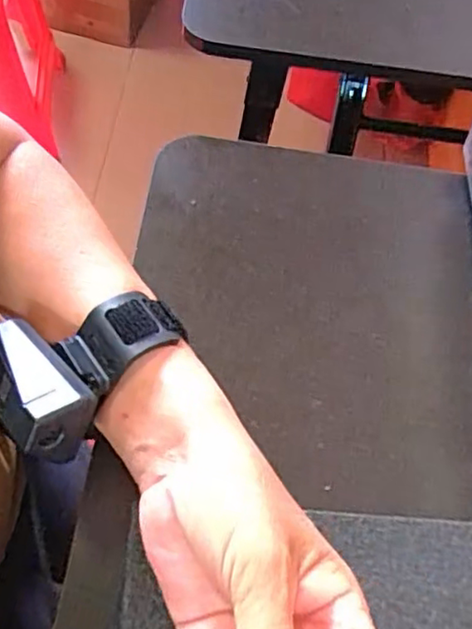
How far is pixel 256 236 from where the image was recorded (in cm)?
41.1

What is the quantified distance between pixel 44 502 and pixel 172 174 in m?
0.250

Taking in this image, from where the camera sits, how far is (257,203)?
41.9 cm

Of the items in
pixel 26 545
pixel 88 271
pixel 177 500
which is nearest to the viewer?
pixel 177 500

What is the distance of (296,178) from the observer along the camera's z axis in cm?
42.7

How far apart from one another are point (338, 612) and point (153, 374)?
116mm

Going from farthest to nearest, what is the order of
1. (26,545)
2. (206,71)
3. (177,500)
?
(206,71), (26,545), (177,500)

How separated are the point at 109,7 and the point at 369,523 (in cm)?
130.8

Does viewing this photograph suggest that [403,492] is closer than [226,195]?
Yes

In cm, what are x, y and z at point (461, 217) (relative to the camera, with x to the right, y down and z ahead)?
(15.1, -6.7, 43.5)

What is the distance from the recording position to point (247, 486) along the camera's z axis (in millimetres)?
262

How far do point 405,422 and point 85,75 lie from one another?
1357 mm

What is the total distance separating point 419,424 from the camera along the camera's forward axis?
37.6 cm

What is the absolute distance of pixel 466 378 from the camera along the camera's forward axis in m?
0.393

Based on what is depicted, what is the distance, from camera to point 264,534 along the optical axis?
9.85 inches

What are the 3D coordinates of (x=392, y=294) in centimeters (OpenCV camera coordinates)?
(9.8, -1.5, 41.1)

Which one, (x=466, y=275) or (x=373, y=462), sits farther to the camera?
(x=466, y=275)

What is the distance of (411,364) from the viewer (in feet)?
1.293

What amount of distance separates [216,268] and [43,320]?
11.8cm

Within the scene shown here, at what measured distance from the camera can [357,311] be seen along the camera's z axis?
0.401 meters

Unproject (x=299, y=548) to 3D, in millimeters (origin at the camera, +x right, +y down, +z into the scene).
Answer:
(23, 87, 262)

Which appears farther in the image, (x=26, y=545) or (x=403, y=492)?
(x=26, y=545)

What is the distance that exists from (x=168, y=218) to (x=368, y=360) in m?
0.150
